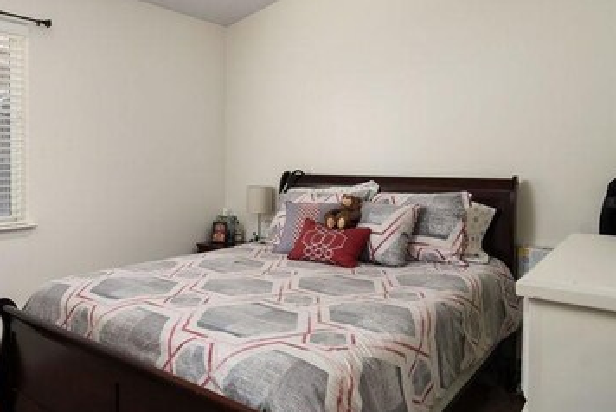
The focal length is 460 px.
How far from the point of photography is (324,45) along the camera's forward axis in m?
3.59

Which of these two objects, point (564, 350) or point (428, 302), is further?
point (428, 302)

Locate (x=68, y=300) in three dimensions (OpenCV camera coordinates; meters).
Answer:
(-1.00, 0.39, 1.79)

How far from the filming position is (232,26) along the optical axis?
13.6 ft

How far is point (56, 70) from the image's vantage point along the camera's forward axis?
2.79 metres

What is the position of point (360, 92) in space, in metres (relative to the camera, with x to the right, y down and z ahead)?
(0.35, -0.83, 3.44)

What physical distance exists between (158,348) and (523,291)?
1.10 metres

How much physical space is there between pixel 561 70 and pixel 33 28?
313cm

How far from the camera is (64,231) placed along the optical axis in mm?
2916

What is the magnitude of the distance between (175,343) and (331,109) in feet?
8.25

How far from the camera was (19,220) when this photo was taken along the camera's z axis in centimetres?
270

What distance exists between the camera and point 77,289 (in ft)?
6.04

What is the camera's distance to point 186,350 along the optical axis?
1.42 metres

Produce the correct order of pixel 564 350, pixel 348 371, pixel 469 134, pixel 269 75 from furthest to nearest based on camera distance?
pixel 269 75 → pixel 469 134 → pixel 348 371 → pixel 564 350

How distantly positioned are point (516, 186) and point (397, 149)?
77cm

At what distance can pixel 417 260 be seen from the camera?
8.96 feet

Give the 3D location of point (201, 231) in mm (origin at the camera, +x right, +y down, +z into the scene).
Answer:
(-974, 222, 4034)

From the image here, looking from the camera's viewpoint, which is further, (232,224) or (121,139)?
(232,224)

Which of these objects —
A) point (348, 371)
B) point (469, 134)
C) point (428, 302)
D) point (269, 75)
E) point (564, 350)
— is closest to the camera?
point (564, 350)

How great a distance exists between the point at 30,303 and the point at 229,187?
2488 millimetres

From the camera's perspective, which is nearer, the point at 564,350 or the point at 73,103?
the point at 564,350

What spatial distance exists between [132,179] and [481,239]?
240 centimetres

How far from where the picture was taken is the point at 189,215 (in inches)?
153
